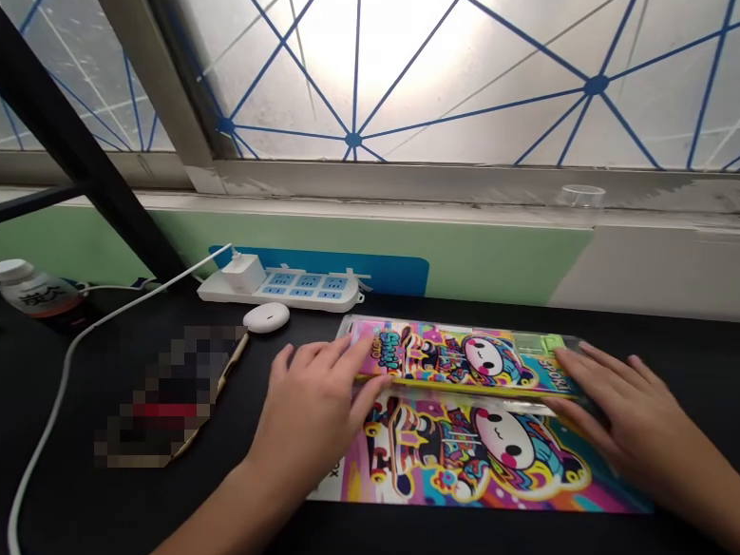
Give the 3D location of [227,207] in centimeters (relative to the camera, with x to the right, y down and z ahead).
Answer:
(-20.0, -13.1, 40.8)

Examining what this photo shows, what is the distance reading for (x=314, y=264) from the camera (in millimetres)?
472

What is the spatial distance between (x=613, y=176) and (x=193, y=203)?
56.9 centimetres

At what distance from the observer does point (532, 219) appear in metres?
0.355

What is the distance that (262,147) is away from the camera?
38.6cm

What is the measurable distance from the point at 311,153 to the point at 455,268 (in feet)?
0.961

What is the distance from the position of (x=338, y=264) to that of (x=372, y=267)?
5.4 centimetres

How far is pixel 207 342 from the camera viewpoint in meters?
0.463

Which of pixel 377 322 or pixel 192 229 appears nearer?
pixel 377 322

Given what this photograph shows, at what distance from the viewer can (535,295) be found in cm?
46.7

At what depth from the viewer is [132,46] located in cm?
29.2

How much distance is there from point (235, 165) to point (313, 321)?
32.3cm

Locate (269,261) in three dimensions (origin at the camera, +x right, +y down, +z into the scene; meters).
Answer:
(-0.161, -0.035, 0.480)

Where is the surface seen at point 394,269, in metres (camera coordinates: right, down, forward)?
(0.037, -0.018, 0.458)

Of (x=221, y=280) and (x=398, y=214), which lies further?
(x=221, y=280)

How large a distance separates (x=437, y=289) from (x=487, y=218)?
17.3 cm

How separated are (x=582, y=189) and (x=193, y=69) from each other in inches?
19.51

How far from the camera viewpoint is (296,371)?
0.904ft

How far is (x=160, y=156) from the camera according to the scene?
0.465 meters

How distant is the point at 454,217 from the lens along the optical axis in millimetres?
369
